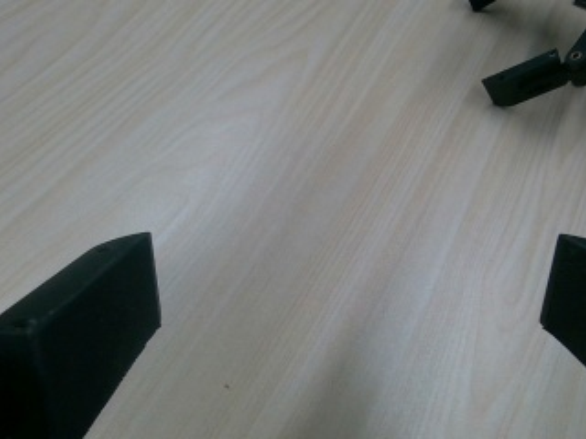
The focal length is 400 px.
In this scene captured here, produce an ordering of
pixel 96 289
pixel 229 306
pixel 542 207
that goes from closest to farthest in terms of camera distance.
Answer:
pixel 96 289
pixel 229 306
pixel 542 207

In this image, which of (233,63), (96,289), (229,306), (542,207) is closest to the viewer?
(96,289)

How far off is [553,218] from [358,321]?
0.127 meters

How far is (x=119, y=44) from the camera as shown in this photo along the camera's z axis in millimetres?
249

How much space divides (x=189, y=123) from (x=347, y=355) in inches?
5.84

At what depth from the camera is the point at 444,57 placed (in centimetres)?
26.7

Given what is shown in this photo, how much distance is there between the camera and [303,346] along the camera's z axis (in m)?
0.172

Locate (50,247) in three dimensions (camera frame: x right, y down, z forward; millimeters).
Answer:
(-110, 13, 187)

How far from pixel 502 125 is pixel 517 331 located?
0.423ft

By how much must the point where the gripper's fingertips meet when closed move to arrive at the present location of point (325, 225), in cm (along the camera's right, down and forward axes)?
(0.0, -0.4, 8.7)

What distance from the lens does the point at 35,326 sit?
5.7 cm

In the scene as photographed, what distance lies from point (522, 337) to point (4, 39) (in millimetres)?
330

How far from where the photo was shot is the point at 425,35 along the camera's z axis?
10.87 inches

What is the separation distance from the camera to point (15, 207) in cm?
19.5

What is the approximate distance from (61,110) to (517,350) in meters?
0.263

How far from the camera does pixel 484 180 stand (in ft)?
0.720

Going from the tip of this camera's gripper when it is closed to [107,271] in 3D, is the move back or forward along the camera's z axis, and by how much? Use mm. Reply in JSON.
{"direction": "back", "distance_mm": 40}

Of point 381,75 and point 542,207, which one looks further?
point 381,75

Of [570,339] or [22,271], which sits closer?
[570,339]

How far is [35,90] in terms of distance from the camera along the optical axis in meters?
0.229

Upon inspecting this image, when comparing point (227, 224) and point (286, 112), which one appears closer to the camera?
point (227, 224)

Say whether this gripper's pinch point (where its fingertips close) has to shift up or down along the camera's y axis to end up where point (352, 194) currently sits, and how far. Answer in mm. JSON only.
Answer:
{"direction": "up", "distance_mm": 21}

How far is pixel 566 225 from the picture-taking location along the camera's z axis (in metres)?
0.208

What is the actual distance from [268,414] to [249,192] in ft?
0.340

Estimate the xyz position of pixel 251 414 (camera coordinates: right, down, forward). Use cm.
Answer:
(-1.6, 7.8, 15.9)

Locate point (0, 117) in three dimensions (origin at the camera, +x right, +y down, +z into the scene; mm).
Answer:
(-155, -54, 219)

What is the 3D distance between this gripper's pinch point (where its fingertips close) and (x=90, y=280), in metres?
0.067
